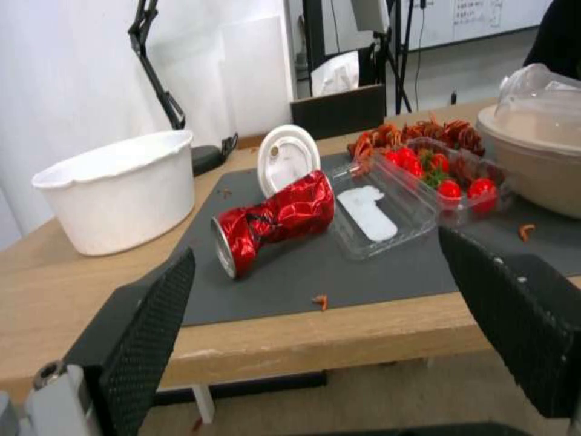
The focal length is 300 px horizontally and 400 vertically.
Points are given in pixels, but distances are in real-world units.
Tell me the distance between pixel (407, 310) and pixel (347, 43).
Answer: Approximately 2.497 metres
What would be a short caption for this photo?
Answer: Tabletop litter before a robot gripper
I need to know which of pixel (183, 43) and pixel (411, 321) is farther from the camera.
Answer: Pixel (183, 43)
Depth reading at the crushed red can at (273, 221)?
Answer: Approximately 0.303 metres
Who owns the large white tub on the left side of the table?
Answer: The photo can't show who owns the white tub, so I can't tell.
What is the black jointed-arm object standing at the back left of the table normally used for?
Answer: It looks like a desk lamp, which is normally used to light a work area.
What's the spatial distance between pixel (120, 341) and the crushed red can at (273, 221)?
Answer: Approximately 0.231 metres
